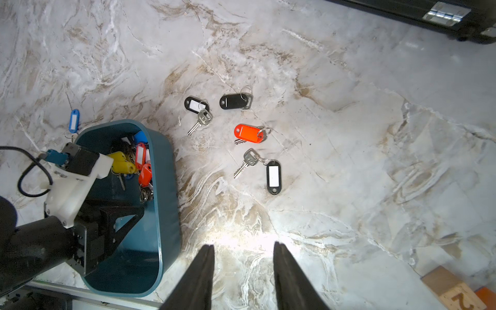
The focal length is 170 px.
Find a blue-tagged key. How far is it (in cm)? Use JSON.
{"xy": [74, 121], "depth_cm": 37.3}
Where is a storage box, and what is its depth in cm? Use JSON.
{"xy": [164, 188], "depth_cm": 26.7}
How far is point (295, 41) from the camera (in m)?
0.266
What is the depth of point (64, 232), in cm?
21.1
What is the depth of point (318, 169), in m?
0.254
